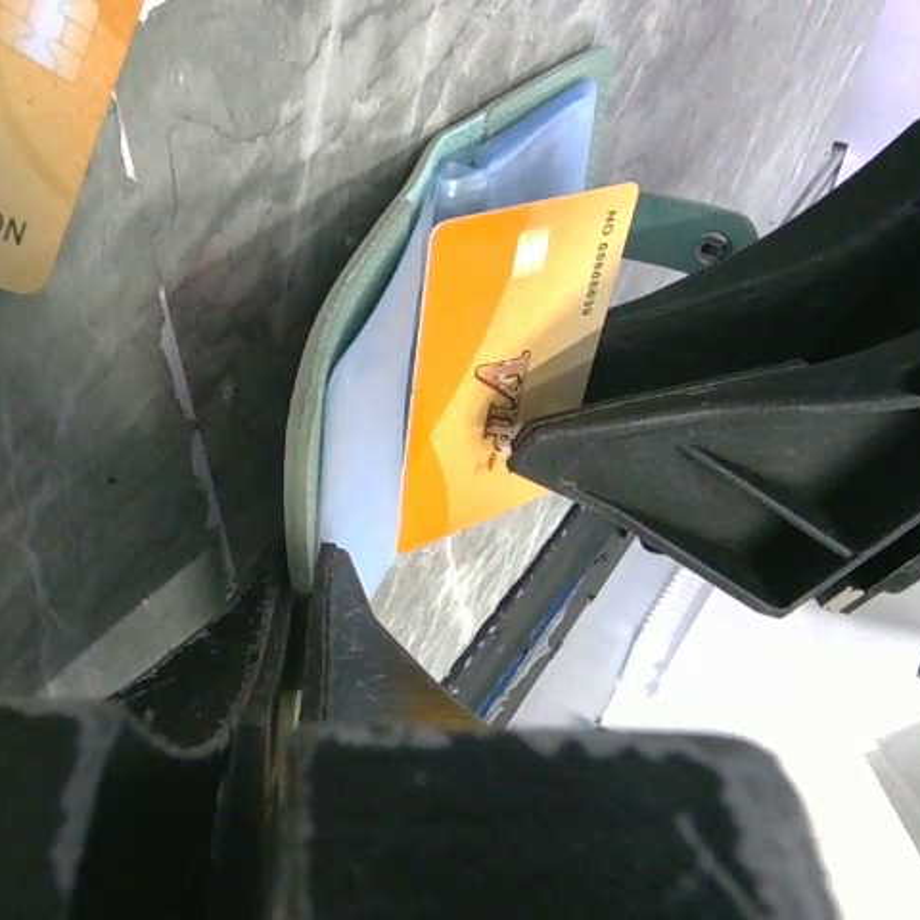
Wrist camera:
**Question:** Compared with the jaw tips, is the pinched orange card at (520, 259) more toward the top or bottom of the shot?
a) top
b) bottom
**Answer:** a

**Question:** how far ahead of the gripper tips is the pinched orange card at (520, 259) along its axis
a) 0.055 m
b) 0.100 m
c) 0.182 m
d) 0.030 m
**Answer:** a

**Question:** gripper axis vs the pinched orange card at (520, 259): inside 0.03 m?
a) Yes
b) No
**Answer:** b

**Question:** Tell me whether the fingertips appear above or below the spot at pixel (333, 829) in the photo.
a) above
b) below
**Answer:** a

